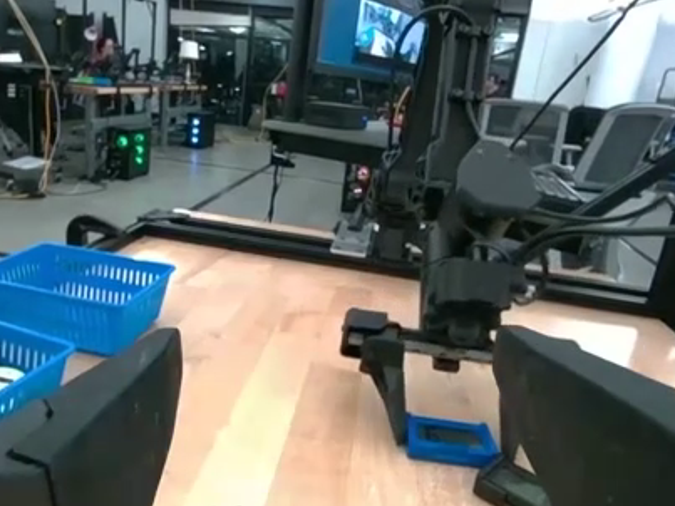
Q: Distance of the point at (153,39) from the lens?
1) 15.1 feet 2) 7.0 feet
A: 1)
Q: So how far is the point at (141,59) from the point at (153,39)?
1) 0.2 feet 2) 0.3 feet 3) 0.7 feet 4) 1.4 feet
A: 3)
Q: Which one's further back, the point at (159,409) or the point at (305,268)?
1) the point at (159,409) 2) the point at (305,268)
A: 2)
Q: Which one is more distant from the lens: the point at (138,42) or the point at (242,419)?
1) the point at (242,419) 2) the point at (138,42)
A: 2)
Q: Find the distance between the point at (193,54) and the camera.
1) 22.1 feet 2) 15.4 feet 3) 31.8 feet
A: 2)
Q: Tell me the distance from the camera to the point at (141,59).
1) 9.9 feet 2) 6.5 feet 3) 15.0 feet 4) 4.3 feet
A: 3)
